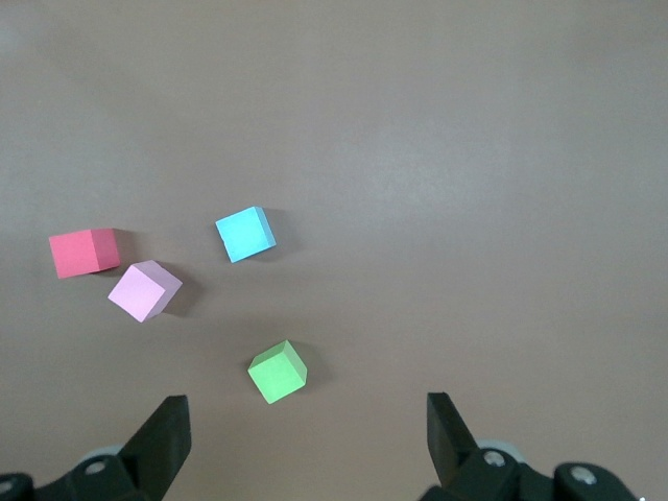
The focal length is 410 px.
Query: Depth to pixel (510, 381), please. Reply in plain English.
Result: Pixel (510, 381) appears at a camera distance of 63.4 centimeters.
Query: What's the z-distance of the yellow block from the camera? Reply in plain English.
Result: I can't spot any yellow block.
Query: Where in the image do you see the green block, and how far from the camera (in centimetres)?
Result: (277, 371), 57.1 centimeters
